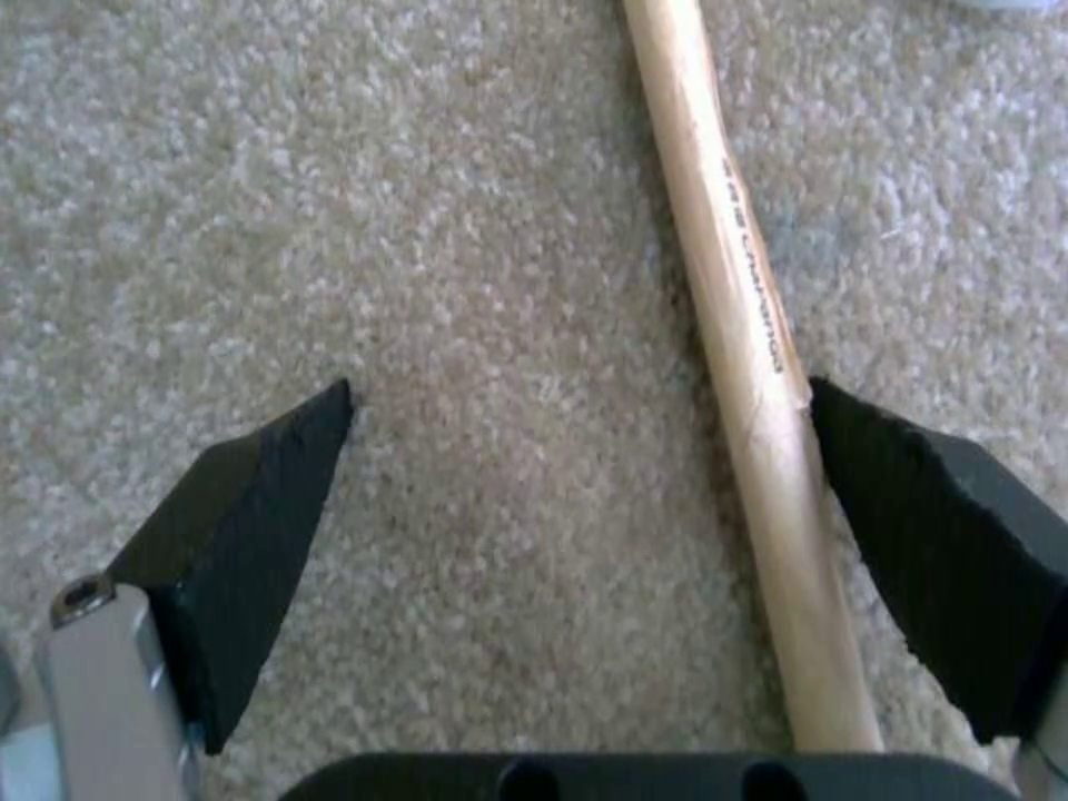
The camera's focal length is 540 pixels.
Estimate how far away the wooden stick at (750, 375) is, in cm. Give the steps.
Real span ≈ 1.8 cm
Opposite edges: (714, 384), (798, 364)
Span in the image = √((798 - 714)² + (384 - 364)²) = 86 px
Distance = focal length × real span / span in the image = 540 × 1.8 / 86 = 11.3 cm
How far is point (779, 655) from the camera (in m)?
0.11
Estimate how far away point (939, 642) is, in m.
0.09
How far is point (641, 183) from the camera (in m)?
0.14
